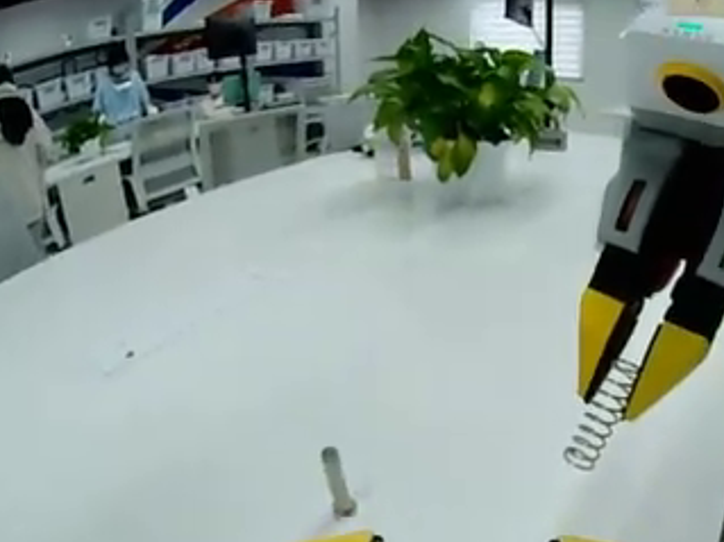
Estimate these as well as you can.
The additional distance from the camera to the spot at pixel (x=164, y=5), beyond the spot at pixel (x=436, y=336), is 464.1 centimetres.
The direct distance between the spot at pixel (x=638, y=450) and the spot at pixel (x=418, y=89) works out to 67.9 centimetres.
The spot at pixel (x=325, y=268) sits 67.7 centimetres from the camera.
